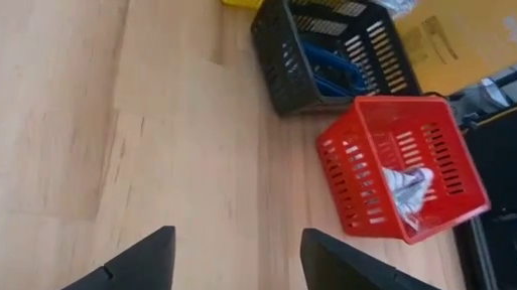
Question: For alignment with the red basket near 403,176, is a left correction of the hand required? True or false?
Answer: False.

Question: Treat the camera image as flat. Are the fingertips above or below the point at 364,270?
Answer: Above.

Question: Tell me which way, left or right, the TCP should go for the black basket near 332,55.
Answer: Right.

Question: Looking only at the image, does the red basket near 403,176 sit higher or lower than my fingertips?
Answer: Higher.

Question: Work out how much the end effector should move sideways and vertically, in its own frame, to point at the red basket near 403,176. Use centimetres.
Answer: 15.8 centimetres to the right; 4.0 centimetres down.

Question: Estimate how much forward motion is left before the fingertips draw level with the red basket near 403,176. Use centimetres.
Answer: Approx. 17.8 centimetres.

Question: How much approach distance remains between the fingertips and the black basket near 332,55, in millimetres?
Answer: Approx. 234 millimetres.

